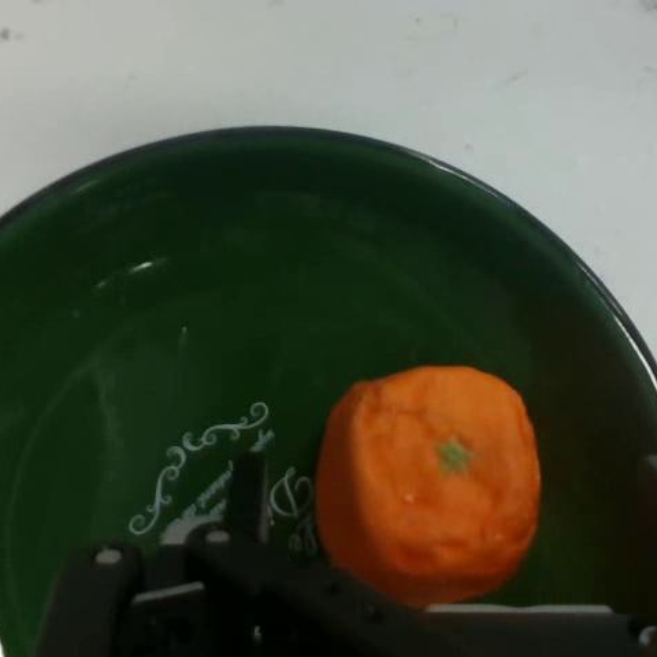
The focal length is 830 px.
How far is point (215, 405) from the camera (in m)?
0.247
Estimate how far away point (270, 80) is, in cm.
28.9
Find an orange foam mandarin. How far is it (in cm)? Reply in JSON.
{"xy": [430, 482], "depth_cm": 19.3}
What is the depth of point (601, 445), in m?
0.230
